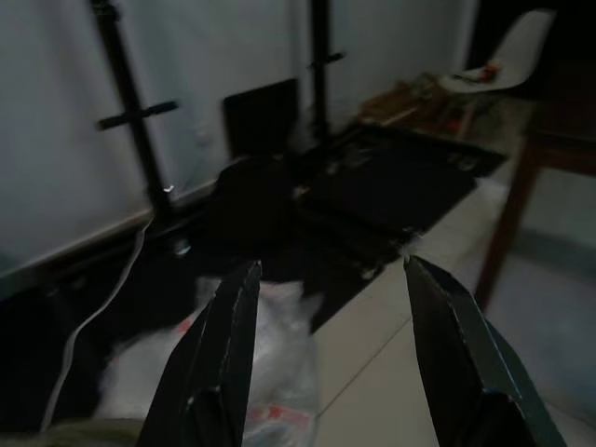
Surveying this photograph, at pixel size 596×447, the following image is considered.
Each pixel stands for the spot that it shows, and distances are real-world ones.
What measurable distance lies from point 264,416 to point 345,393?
0.712 ft

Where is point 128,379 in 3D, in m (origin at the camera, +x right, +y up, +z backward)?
(-0.363, -0.331, -0.794)

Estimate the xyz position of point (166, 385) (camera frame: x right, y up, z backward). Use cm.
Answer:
(-2.5, -3.1, -7.1)

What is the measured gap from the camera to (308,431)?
0.854 metres

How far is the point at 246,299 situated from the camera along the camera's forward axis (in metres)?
0.095

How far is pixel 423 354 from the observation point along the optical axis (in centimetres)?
9.6

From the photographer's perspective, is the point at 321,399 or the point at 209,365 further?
the point at 321,399

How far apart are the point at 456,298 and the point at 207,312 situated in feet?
0.185

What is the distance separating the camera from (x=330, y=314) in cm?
114.1

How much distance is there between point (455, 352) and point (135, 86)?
1197 millimetres

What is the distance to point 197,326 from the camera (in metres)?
0.083

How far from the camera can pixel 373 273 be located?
49.22 inches

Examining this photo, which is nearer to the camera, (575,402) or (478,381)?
(478,381)

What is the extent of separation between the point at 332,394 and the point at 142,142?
904mm

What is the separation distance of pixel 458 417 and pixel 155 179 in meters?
1.289

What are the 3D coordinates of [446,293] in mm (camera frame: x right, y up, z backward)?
(33, -16, -87)

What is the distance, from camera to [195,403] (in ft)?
0.219

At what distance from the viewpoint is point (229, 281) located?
0.318 feet

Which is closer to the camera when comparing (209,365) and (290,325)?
(209,365)

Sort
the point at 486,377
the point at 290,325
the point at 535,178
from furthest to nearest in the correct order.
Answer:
the point at 290,325, the point at 535,178, the point at 486,377

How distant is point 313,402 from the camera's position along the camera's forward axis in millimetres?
919

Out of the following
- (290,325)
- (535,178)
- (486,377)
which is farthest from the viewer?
(290,325)

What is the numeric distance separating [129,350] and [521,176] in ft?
2.989
